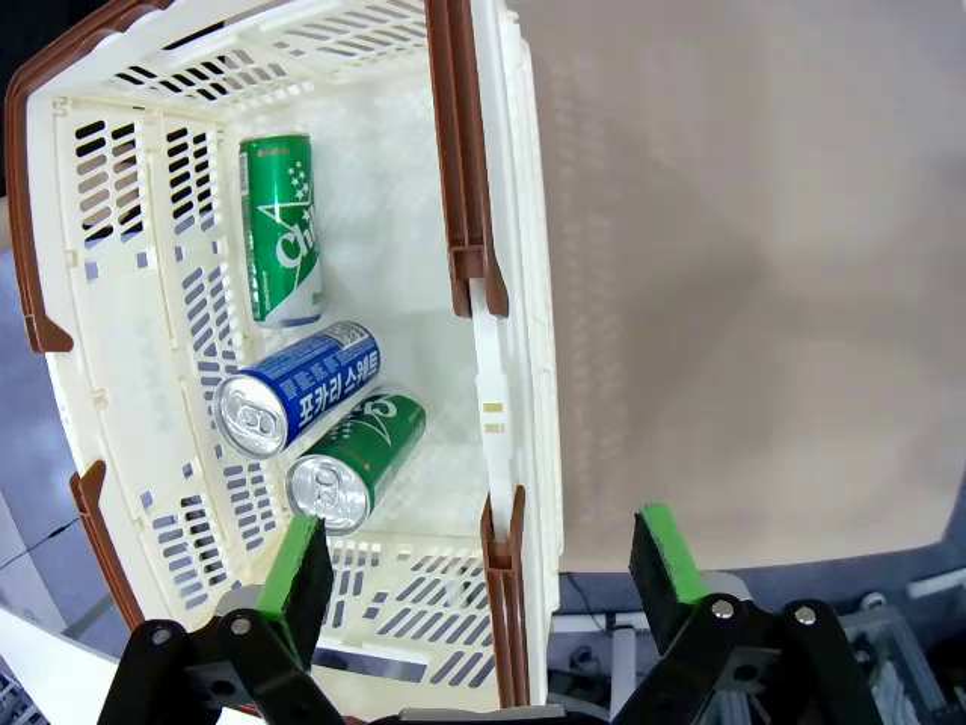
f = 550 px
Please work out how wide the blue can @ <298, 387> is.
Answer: around 4.9 cm
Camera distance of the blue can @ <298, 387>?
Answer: around 29.6 cm
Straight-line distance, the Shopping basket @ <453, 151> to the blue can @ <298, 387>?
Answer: around 18.6 cm
